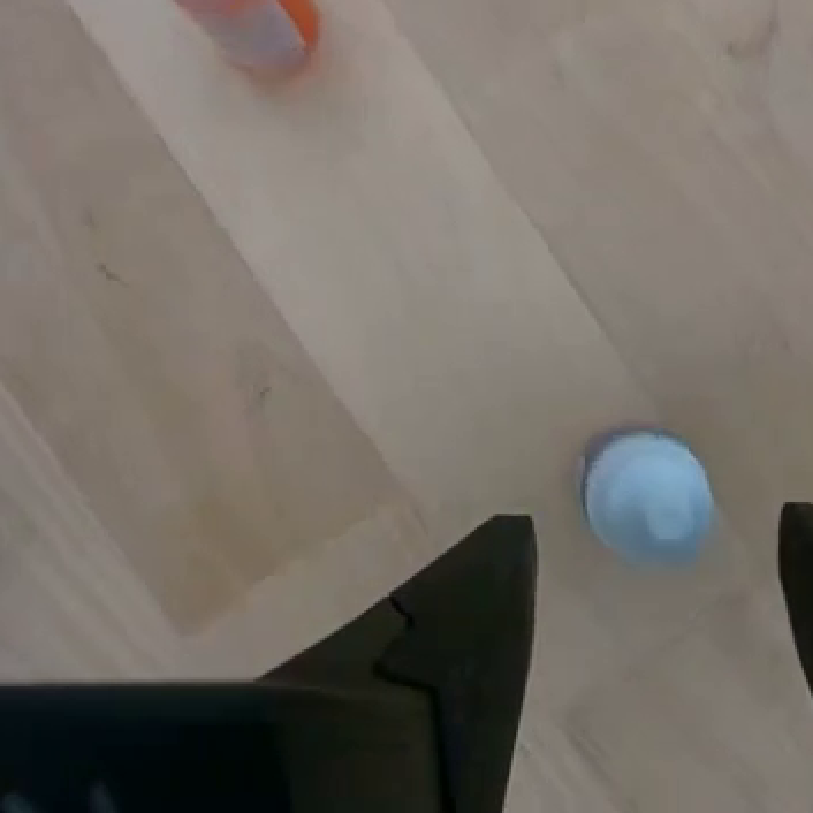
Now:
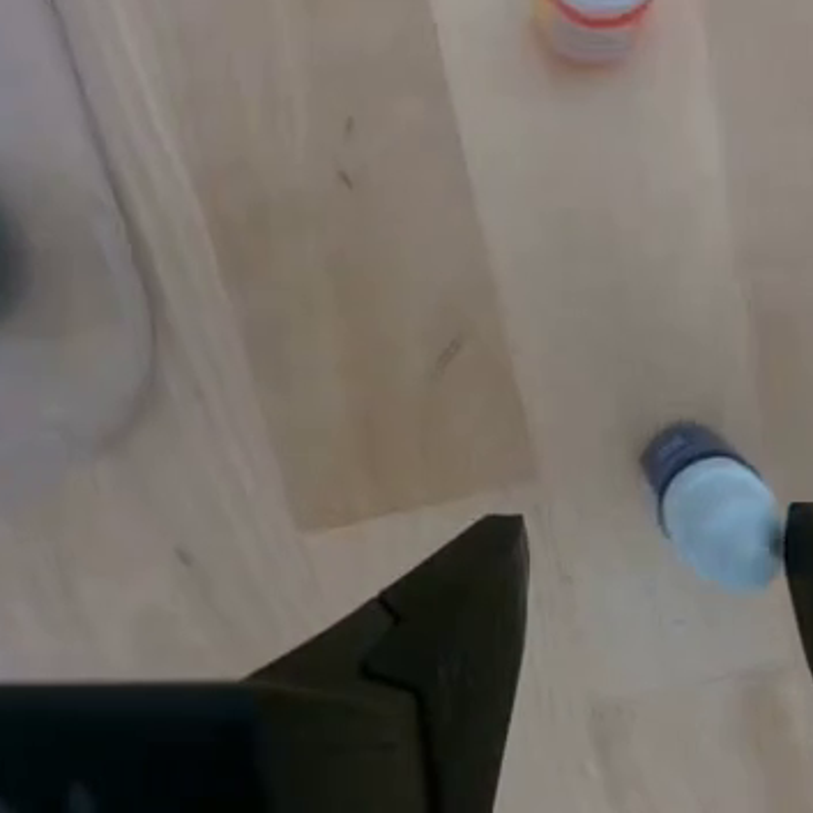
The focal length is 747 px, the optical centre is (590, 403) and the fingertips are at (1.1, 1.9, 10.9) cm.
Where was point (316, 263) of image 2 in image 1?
[109, 364]
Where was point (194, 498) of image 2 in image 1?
[65, 640]
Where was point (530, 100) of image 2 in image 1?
[254, 129]
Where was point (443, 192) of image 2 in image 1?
[201, 245]
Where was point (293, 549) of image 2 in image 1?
[181, 653]
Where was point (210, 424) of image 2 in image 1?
[55, 557]
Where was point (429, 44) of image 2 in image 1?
[125, 100]
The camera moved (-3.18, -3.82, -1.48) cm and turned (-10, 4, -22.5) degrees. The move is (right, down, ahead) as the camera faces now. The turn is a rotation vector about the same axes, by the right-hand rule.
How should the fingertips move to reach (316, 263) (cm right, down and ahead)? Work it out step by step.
Same point in image 1: (109, 364)
Lens distortion: small
Without the rotation = (109, 364) rotated by (10, -4, 22.5) degrees = (91, 16)
Shift in y = 16 − 263 = -247 px
Pixels from centre = 16 − 403 = -387 px
Depth = (focal length × move down − pixels from centre × move ahead) / shift = (747 × (-3.82) − (-387) × (-1.48)) / (-247) = (-2853.54 − 572.76) / (-247) = -3426.3 / (-247) = 13.9 cm
Right of the camera = (x − centre x) × depth / focal length = (316 − 590) × 13.9 / 747 = -5.1 cm
Down from the camera = (y − centre y) × depth / focal length = (263 − 403) × 13.9 / 747 = -2.6 cm
From the fingertips = (right, down, depth) − fingertips = (-5.1, -2.6, 13.9) − (1.1, 1.9, 10.9) = (-6.2, -4.5, 3.0) cm
Between the fingers? no
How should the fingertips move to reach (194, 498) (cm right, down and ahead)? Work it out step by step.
Same point in image 1: (65, 640)
Lens distortion: small
Without the rotation = (65, 640) rotated by (10, -4, 22.5) degrees = (-35, 281)
Shift in x = -35 − 194 = -229 px
Pixels from centre = -35 − 590 = -625 px
Depth = (focal length × move right − pixels from centre × move ahead) / shift = (747 × (-3.18) − (-625) × (-1.48)) / (-229) = (-2375.46 − 925) / (-229) = -3300.46 / (-229) = 14.4 cm
Right of the camera = (x − centre x) × depth / focal length = (194 − 590) × 14.4 / 747 = -7.6 cm
Down from the camera = (y − centre y) × depth / focal length = (498 − 403) × 14.4 / 747 = 1.8 cm
From the fingertips = (right, down, depth) − fingertips = (-7.6, 1.8, 14.4) − (1.1, 1.9, 10.9) = (-8.7, -0.1, 3.5) cm
Between the fingers? no
